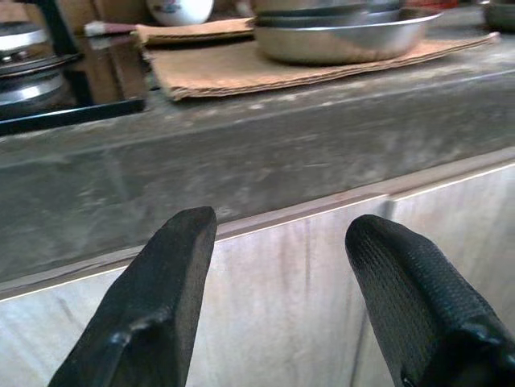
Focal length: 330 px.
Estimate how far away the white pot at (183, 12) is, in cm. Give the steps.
Real size: about 10.4 cm
Edges: (151, 12), (210, 12)
Size in pixels = 210 - 151 = 59 px
Distance = focal length * real size / size in pixels = 330 * 10.4 / 59 = 58.2 cm
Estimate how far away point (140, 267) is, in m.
0.068
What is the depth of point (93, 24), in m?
0.546
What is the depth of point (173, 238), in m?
0.078
